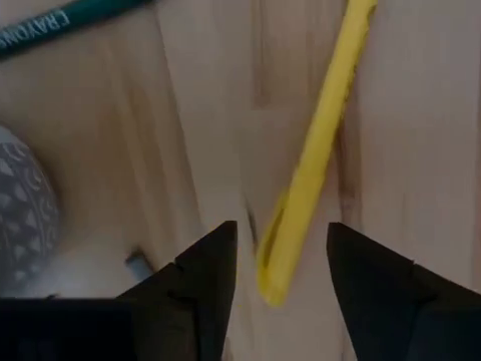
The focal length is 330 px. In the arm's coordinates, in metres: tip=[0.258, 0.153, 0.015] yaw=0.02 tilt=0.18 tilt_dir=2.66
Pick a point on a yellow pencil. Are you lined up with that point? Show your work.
Yellow pencil: at (313, 161)
Spot straight below the gripper: (291, 225)
Error right in the image ≈ 0.006 m
Error up in the image ≈ 0.023 m
Image right, in the arm's axes = (cos(yaw), sin(yaw)) = (cos(0.02), sin(0.02)) = (1.000, 0.020)
Image up, in the arm's axes = (-sin(yaw), cos(yaw)) = (-0.020, 1.000)
Move = error right · image right + error up · image up = 0.006 · (1.000, 0.020) + 0.023 · (-0.020, 1.000) = (0.006, 0.023) m
Goal = tip + move = (0.258, 0.153) + (0.006, 0.023) = (0.264, 0.176) m
Distance to move = √(0.006² + 0.023²) = 0.024 m
Lined up (within 0.02 m)? 0.024 ≥ 0.02, so no
